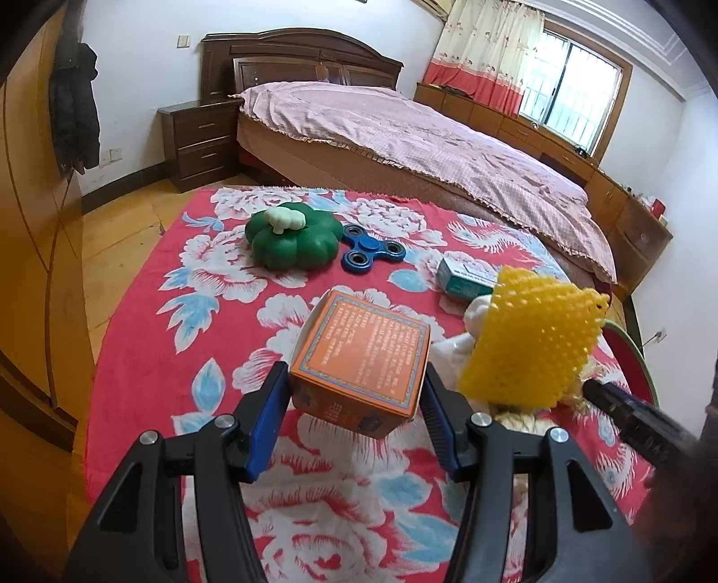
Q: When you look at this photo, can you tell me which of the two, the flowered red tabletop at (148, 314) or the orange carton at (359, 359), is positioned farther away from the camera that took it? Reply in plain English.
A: In terms of distance to the camera, between the flowered red tabletop at (148, 314) and the orange carton at (359, 359) the larger belongs to the flowered red tabletop.
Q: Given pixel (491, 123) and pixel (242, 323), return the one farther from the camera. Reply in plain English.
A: From the camera's viewpoint, the farther of pixel (491, 123) and pixel (242, 323) is pixel (491, 123).
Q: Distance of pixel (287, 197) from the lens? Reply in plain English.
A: In camera coordinates, pixel (287, 197) has a depth of 333 mm.
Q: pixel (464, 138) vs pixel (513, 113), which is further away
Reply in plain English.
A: Of pixel (464, 138) and pixel (513, 113), the one sitting further away is pixel (513, 113).
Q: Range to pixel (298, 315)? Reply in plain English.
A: The estimated depth of pixel (298, 315) from the camera is 209 mm.
